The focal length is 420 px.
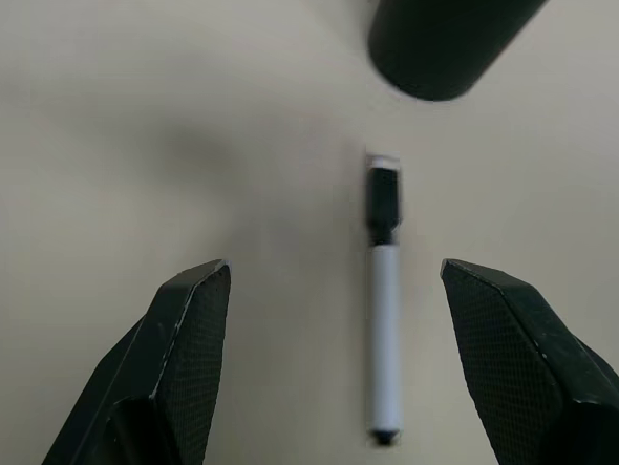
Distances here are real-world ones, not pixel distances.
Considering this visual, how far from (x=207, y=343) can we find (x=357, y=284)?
0.082 meters

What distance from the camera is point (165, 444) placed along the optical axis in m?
0.060

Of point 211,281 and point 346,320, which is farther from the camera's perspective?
point 346,320

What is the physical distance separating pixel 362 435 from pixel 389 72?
16.2 cm

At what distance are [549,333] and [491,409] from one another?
21mm

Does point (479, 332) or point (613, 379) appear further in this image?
point (479, 332)

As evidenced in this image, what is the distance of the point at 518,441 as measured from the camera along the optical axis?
0.224ft

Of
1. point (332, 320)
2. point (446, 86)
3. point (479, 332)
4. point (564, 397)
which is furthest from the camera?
point (446, 86)

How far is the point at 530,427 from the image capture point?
0.214ft

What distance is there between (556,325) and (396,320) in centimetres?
8.3

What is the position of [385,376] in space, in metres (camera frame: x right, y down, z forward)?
(0.025, 0.048, 0.138)

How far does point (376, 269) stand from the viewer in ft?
0.510

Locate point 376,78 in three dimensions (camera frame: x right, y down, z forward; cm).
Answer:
(3.2, -7.5, 20.2)

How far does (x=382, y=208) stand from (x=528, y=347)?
102mm

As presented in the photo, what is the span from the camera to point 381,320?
0.483 feet

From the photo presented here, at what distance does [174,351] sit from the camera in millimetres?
63

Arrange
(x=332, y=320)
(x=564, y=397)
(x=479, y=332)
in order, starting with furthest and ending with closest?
(x=332, y=320), (x=479, y=332), (x=564, y=397)

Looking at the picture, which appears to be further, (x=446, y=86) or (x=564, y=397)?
(x=446, y=86)

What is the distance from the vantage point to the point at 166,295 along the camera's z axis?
0.073 meters

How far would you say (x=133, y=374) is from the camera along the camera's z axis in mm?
60

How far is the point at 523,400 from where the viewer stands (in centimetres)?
6.7

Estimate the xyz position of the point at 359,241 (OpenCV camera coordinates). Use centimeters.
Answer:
(1.9, 0.4, 15.9)
